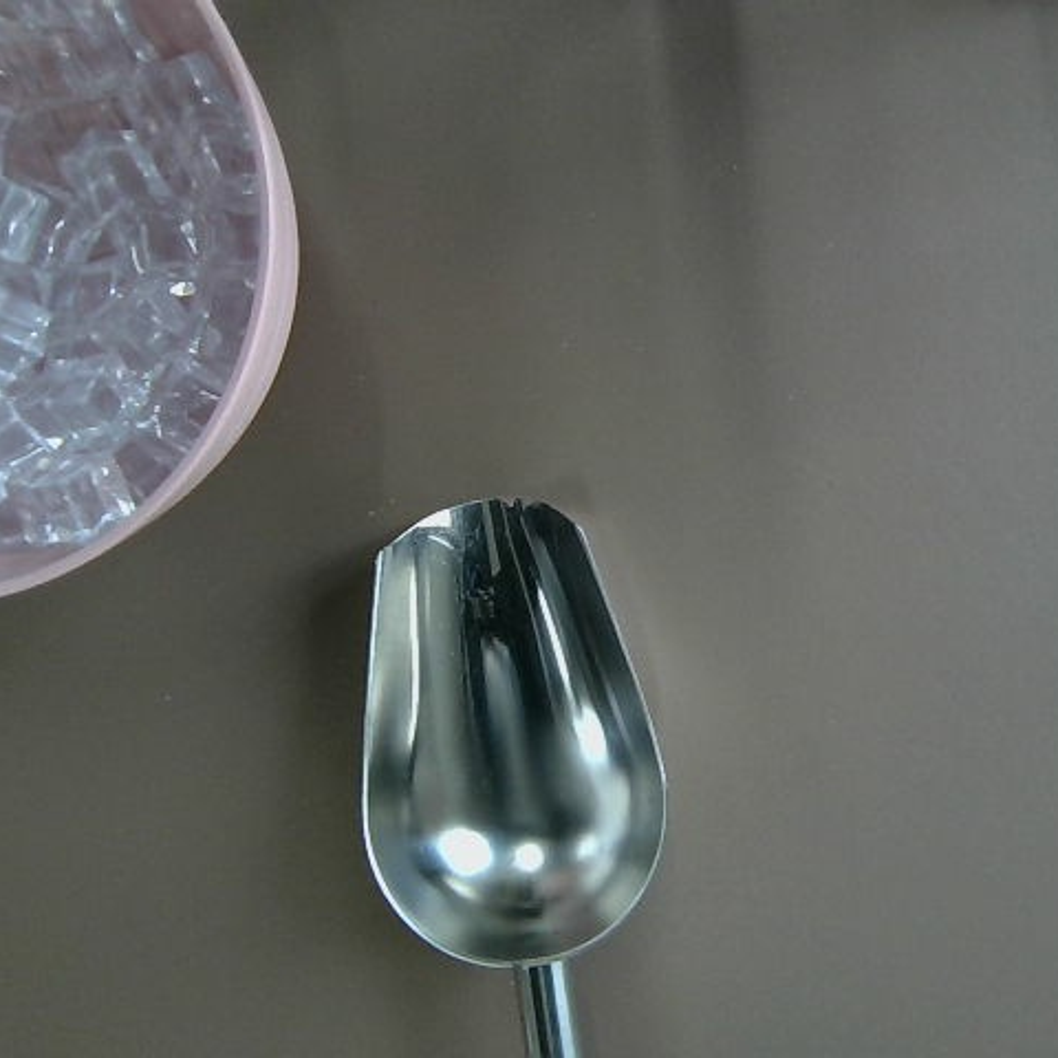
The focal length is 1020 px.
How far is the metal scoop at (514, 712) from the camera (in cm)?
33.4
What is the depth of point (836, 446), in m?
0.359
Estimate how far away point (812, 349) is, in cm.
35.6
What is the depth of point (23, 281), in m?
0.306
